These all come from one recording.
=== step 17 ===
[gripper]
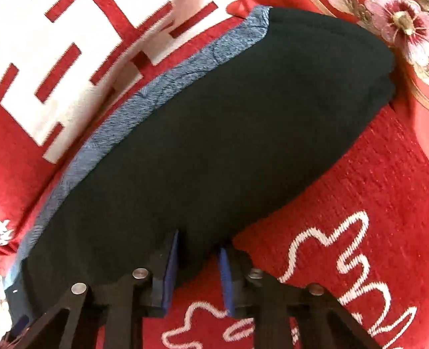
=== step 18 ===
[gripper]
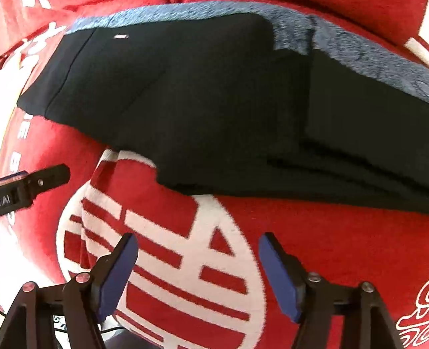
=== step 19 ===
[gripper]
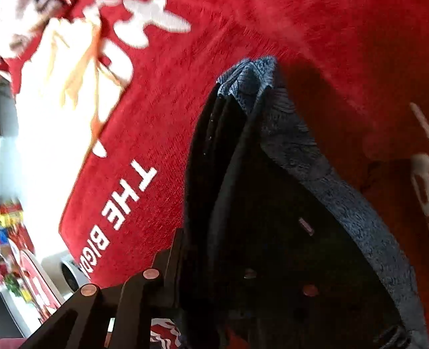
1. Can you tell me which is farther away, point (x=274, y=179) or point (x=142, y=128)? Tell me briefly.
Point (x=142, y=128), I'd say.
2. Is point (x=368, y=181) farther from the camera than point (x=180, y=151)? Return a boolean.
false
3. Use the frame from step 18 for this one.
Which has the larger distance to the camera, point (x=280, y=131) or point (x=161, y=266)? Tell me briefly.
Point (x=161, y=266) is farther.
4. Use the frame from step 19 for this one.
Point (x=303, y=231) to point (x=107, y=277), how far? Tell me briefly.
About 25.3 cm.
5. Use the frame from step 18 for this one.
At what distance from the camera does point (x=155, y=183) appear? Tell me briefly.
Estimated at 17.6 cm.
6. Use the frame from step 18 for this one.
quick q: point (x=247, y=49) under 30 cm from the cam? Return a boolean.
true
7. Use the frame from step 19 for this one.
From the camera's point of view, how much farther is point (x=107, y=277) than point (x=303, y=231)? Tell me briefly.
It's 8.8 cm farther away.
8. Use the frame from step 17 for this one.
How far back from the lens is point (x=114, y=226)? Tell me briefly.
It's 13.7 cm away.
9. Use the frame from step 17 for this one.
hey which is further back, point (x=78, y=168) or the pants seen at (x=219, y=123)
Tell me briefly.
My answer is point (x=78, y=168).
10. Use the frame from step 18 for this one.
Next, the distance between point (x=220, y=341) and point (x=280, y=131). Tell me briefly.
They're about 18.7 cm apart.
